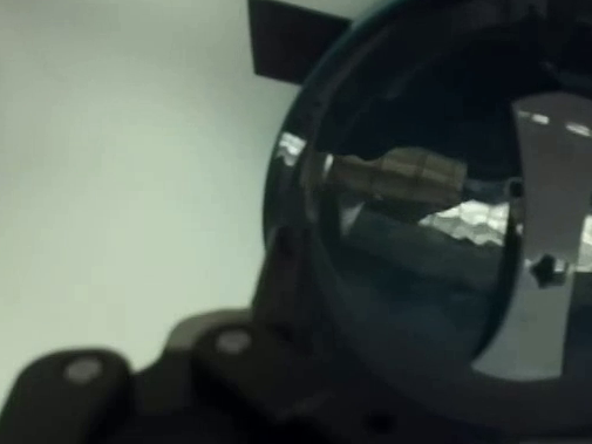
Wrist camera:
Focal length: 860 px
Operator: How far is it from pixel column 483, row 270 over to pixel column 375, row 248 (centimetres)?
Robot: 2.3 cm
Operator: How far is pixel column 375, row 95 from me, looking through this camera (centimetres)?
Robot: 16.7 cm
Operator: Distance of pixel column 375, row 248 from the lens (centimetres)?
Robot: 17.7 cm
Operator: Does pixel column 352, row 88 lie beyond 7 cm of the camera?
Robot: yes
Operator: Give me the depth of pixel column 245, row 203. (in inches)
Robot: 8.2 in
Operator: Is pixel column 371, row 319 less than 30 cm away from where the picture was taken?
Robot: yes
